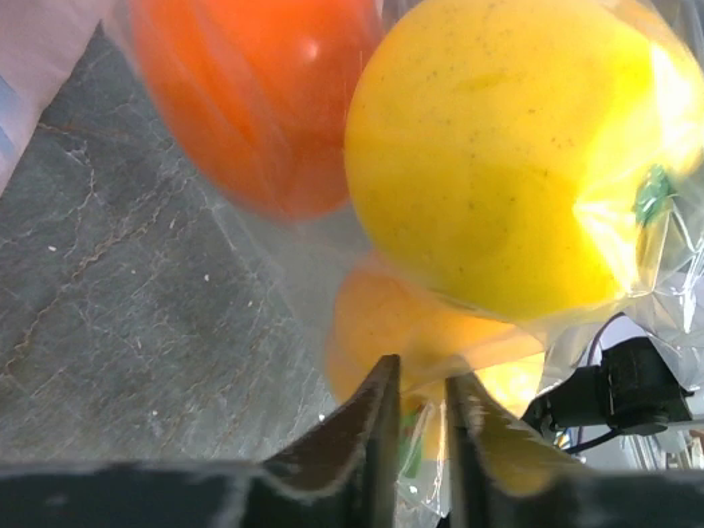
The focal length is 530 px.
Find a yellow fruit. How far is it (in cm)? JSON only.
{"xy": [520, 110], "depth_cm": 9.9}
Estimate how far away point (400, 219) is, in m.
0.113
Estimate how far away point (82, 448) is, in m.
0.179
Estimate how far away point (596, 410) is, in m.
0.518
